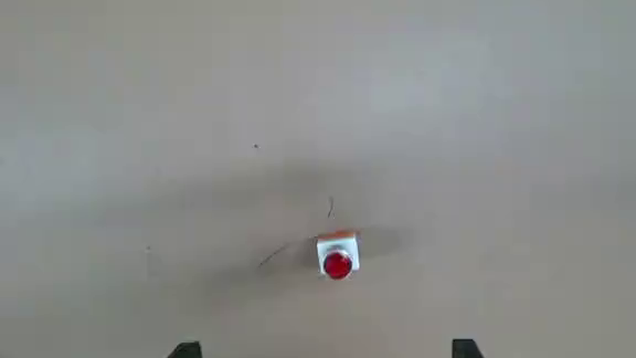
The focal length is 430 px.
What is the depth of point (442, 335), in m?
0.468
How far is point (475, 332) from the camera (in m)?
0.468
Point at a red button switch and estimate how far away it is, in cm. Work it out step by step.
Position in the image: (337, 256)
Edge pixels: (337, 250), (337, 278)
Apparent size = 278 - 250 = 28 px
Physical size ≈ 2.5 cm
Distance from the camera = focal length · physical size / apparent size = 430 · 2.5 / 28 = 38.4 cm
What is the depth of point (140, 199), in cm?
44.4
